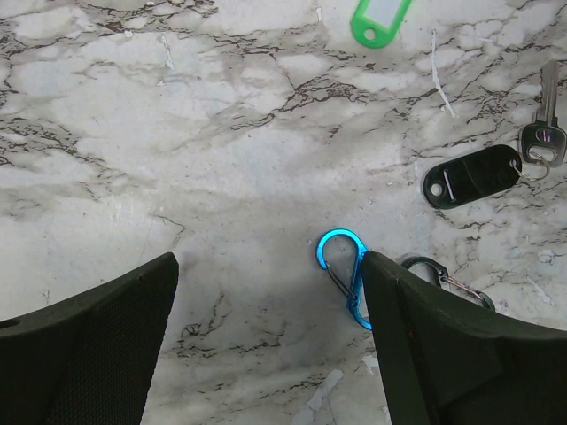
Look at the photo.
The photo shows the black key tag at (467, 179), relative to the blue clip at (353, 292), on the right.
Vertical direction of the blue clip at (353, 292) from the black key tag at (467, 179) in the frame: down
